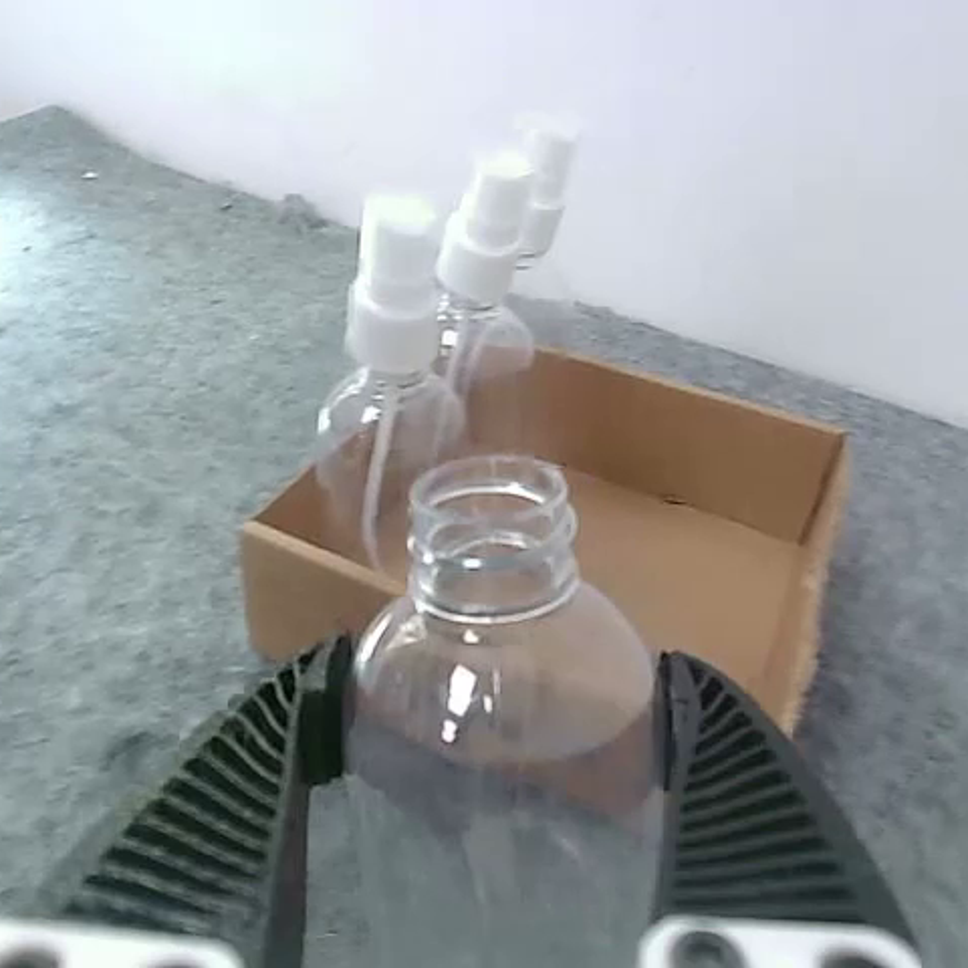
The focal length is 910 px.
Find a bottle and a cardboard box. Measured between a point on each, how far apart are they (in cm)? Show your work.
Bottle: pixel (503, 777), depth ≈ 11.7 cm
Cardboard box: pixel (708, 495), depth ≈ 38.8 cm
Difference across the image ≈ 9.8 cm
Depth difference = 38.8 − 11.7 = 27.1 cm
Distance = √(difference across the image² + depth difference²) = √(9.8² + 27.1²) = 28.8 cm
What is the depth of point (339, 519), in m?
0.28
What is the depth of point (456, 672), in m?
0.12
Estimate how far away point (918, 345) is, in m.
0.48
